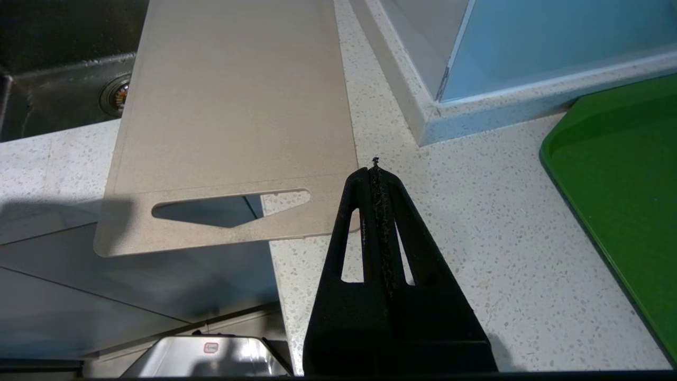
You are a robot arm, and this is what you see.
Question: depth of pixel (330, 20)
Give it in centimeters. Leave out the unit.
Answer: 39.2

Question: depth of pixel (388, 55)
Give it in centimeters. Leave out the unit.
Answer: 36.6

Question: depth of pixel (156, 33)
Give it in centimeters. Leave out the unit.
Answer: 39.4

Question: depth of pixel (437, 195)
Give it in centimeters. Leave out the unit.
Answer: 31.7

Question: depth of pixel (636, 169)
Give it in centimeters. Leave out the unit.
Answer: 33.4

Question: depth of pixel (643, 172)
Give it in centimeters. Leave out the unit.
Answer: 33.3

